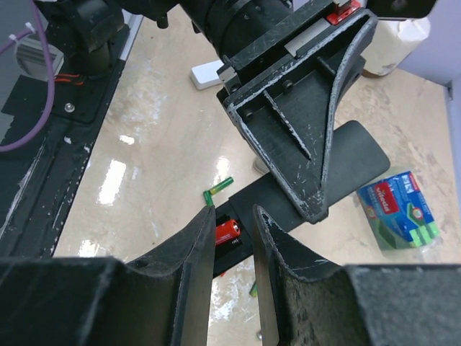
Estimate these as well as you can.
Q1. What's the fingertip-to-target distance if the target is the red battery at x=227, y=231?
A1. 2.9cm

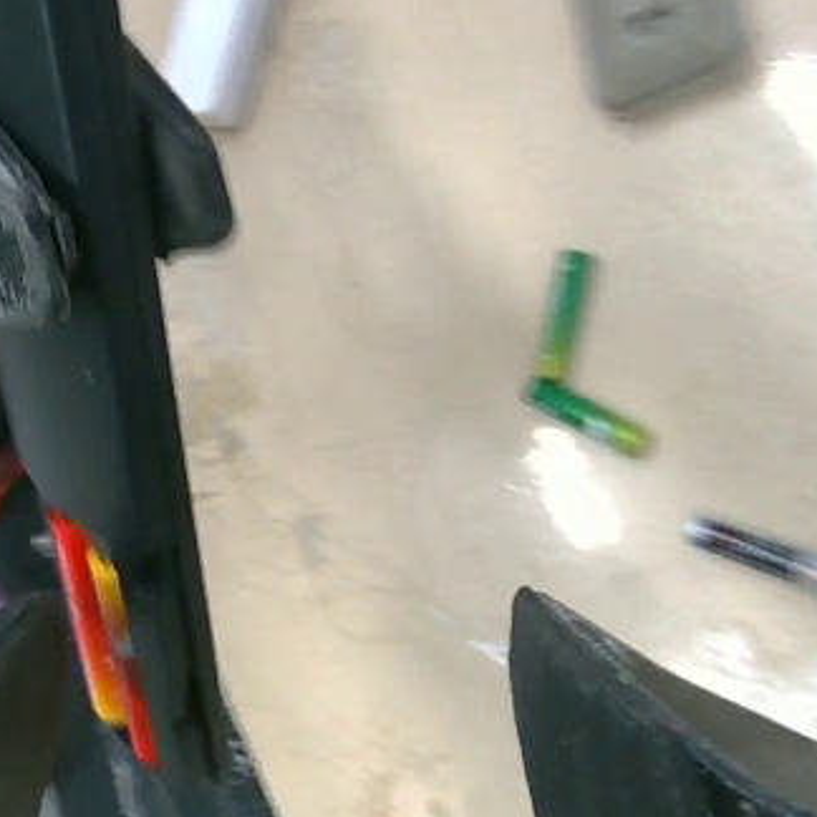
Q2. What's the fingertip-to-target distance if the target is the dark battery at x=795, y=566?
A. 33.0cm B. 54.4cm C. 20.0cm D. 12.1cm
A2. C.

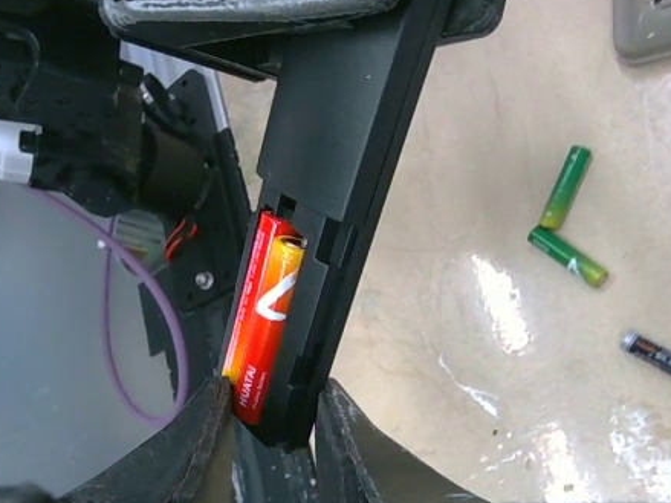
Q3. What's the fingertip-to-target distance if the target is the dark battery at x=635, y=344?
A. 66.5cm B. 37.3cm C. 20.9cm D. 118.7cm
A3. C.

